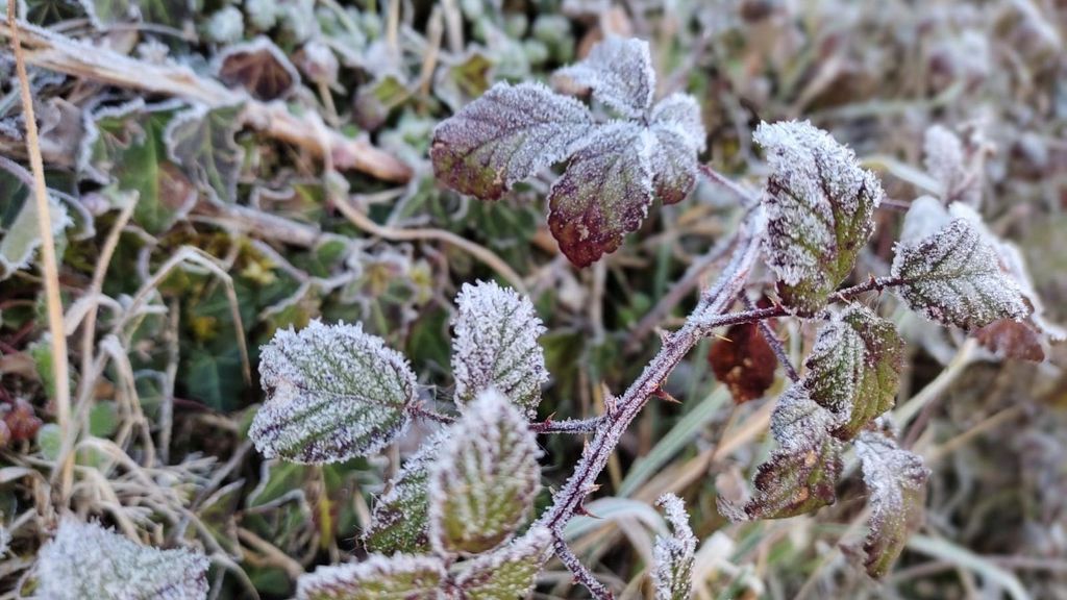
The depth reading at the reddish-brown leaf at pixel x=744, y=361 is 32.0 cm.
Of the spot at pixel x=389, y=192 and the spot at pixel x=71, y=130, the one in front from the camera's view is the spot at pixel x=71, y=130.
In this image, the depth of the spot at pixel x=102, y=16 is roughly 32.1 cm.
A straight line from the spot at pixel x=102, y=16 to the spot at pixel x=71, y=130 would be 3.3 cm long.
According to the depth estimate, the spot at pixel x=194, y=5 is 33.8 cm from the camera.
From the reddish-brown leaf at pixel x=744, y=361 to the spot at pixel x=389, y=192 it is 12.3 cm.
